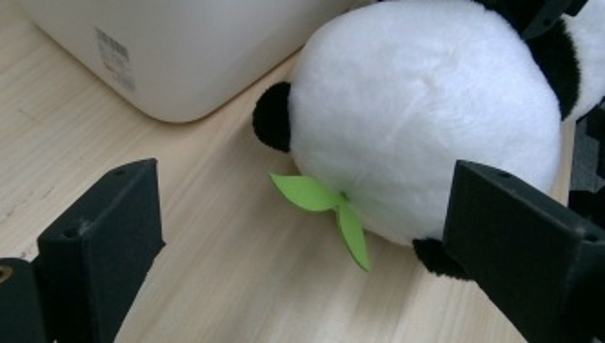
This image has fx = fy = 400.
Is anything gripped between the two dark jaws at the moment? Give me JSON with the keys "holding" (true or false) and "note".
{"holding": false, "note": "The jaws are wide apart with nothing clamped between them."}
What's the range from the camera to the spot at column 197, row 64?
8.0in
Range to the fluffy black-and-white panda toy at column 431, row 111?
6.6in
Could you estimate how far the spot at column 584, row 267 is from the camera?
2.8in
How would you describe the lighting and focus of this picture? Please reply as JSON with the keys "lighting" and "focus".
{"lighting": "soft and a little dim, with gentle shadows", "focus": "slightly soft, but the main objects are easy to make out"}
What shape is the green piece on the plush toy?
Like a sprout with two pointed leaves
